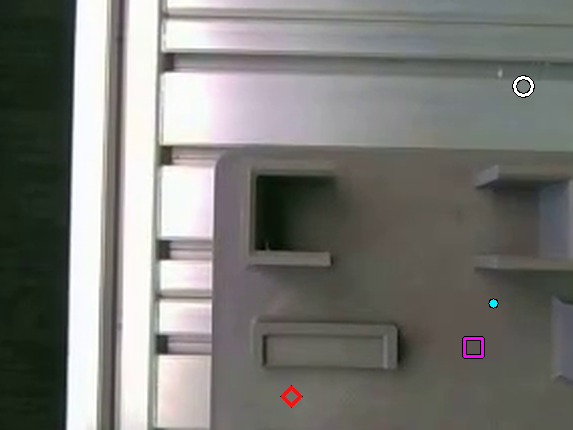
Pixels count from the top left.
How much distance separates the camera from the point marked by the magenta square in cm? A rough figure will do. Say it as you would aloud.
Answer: thirty-three centimetres
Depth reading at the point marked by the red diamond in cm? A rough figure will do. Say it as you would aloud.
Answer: thirty-three centimetres
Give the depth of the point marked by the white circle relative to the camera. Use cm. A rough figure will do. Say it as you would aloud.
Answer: thirty-four centimetres
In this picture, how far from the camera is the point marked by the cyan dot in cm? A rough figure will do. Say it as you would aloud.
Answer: thirty-three centimetres
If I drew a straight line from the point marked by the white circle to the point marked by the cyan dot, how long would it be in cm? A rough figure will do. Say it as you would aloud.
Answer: nine centimetres
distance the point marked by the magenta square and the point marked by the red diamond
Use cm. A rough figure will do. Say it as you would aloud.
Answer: eight centimetres
